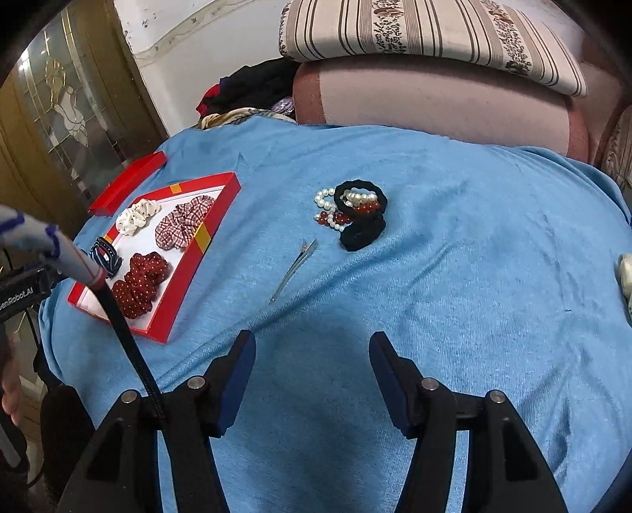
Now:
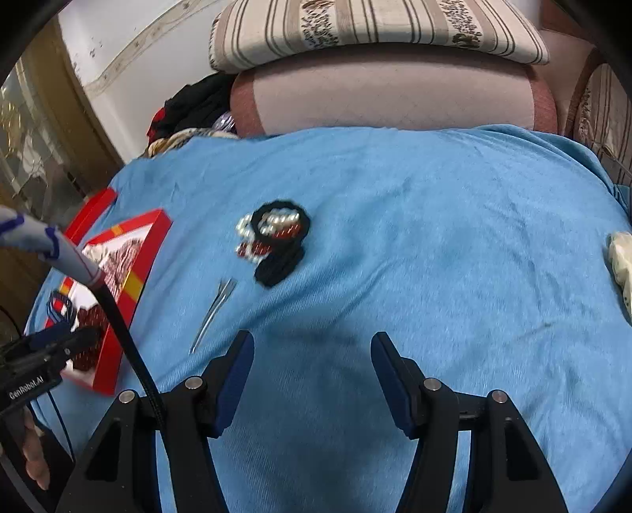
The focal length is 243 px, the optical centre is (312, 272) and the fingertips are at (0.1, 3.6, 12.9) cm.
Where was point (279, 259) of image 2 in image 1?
[362, 229]
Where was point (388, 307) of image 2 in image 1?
[452, 277]
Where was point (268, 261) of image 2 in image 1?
[352, 229]
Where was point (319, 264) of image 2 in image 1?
[397, 237]
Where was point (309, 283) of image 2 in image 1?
[388, 251]
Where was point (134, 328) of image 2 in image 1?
[199, 278]
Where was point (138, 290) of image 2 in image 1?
[206, 243]
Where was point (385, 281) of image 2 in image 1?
[450, 256]
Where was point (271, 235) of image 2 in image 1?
[354, 208]
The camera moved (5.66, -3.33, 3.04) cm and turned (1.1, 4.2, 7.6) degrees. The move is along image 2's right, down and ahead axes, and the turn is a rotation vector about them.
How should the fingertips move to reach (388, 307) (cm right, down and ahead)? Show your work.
Same point in image 1: (452, 277)
Lens distortion: too large to triangulate
Depth ≈ 17.2 cm
Right of the camera ≈ 5.6 cm
Down from the camera ≈ 2.6 cm
From the fingertips = (right, down, depth) − fingertips = (5.6, 2.6, 17.2) − (0.1, 3.6, 12.9) = (5.5, -1.0, 4.3) cm
Between the fingers? no
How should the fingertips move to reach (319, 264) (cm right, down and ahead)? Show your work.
Same point in image 1: (397, 237)
Lens distortion: too large to triangulate
Depth ≈ 19.7 cm
Right of the camera = (x − centre x) × depth ÷ focal length = (319 − 312) × 19.7 ÷ 243 = 0.6 cm
Down from the camera = (y − centre y) × depth ÷ focal length = (264 − 272) × 19.7 ÷ 243 = -0.6 cm
From the fingertips = (right, down, depth) − fingertips = (0.6, -0.6, 19.7) − (0.1, 3.6, 12.9) = (0.5, -4.2, 6.8) cm
Between the fingers? no
